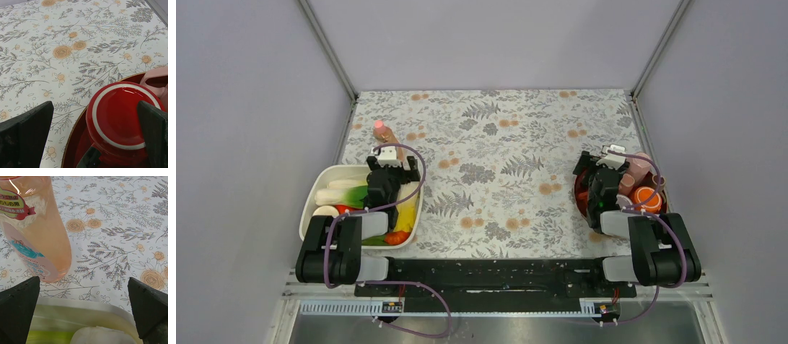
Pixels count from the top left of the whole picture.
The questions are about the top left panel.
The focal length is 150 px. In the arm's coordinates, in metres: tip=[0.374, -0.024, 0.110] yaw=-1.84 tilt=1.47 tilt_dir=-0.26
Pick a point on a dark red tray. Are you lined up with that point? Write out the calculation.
Dark red tray: at (77, 147)
Going straight down, the gripper lands at: (95, 109)
Offset right in the image: about -0.032 m
Offset up in the image: about -0.021 m
Image right, in the arm's axes = (cos(yaw), sin(yaw)) = (cos(-1.84), sin(-1.84)) = (-0.266, -0.964)
Image up, in the arm's axes = (-sin(yaw), cos(yaw)) = (0.964, -0.266)
Move = offset right * image right + offset up * image up = -0.032 * (-0.266, -0.964) + (-0.021) * (0.964, -0.266) = (-0.012, 0.036) m
New position = tip + move = (0.374, -0.024) + (-0.012, 0.036) = (0.362, 0.012) m
Length of the move = sqrt((-0.012)^2 + 0.036^2) = 0.038 m
Lined up (within 0.02 m)? 0.038 >= 0.02, so no
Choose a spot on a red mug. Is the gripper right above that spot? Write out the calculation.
Red mug: at (122, 112)
Going straight down, the gripper lands at: (95, 109)
Offset right in the image: about 0.029 m
Offset up in the image: about -0.002 m
Image right, in the arm's axes = (cos(yaw), sin(yaw)) = (cos(-1.84), sin(-1.84)) = (-0.266, -0.964)
Image up, in the arm's axes = (-sin(yaw), cos(yaw)) = (0.964, -0.266)
Move = offset right * image right + offset up * image up = 0.029 * (-0.266, -0.964) + (-0.002) * (0.964, -0.266) = (-0.010, -0.027) m
New position = tip + move = (0.374, -0.024) + (-0.010, -0.027) = (0.364, -0.051) m
Length of the move = sqrt((-0.010)^2 + (-0.027)^2) = 0.029 m
Lined up (within 0.02 m)? 0.029 >= 0.02, so no
